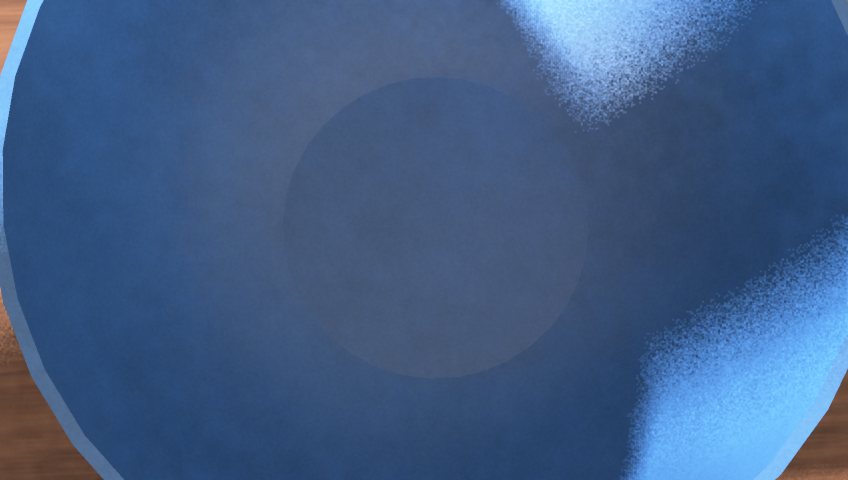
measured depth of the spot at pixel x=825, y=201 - 0.39 m
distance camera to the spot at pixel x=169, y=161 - 0.43 m
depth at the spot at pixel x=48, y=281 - 0.38 m
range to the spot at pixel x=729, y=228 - 0.42 m
